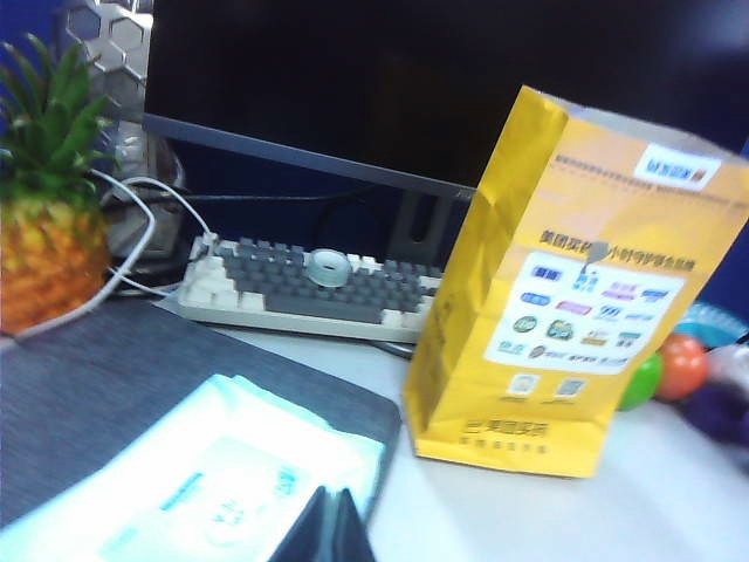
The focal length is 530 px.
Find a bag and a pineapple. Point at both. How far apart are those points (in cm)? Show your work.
Bag: pixel (604, 217), depth ≈ 31.4 cm
Pineapple: pixel (53, 227), depth ≈ 38.7 cm
Offset in the image plane ≈ 37.0 cm
Depth offset = 38.7 - 31.4 = 7.3 cm
Straight-line distance = √(offset in the image plane² + depth offset²) = √(37.0² + 7.3²) = 37.7 cm
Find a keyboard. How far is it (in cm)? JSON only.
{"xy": [253, 283], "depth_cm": 52.1}
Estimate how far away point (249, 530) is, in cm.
24.1
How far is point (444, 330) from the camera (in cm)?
40.4
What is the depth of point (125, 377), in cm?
37.1
